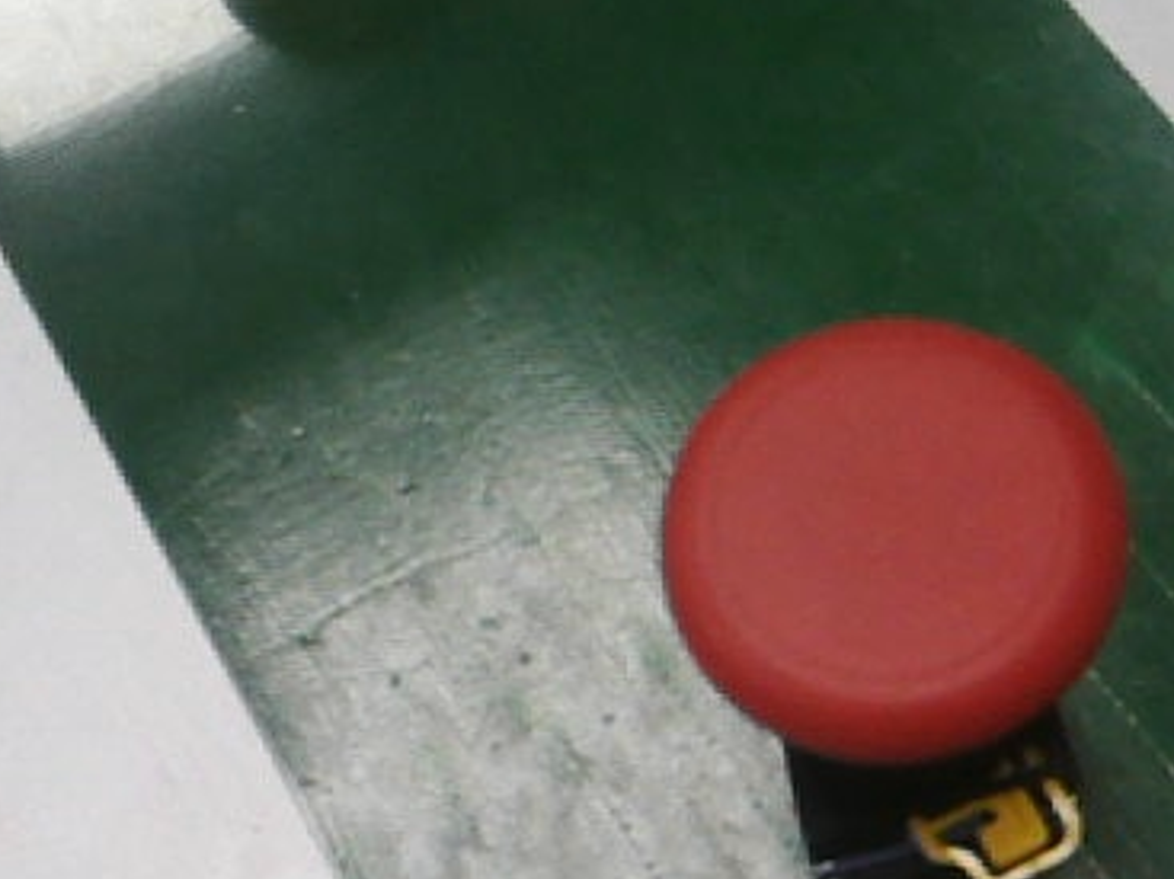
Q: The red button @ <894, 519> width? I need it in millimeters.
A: About 35 millimeters.
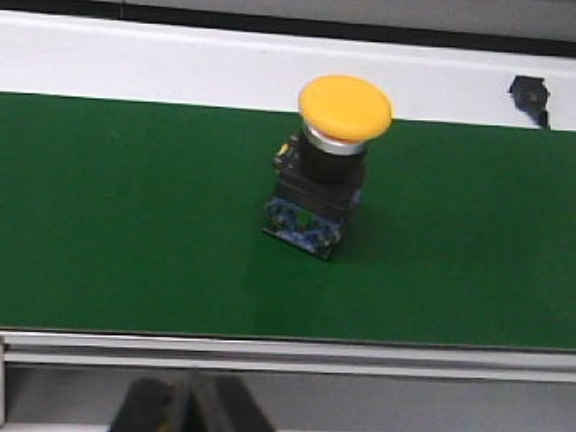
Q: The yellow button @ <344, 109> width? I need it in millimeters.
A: About 37 millimeters.
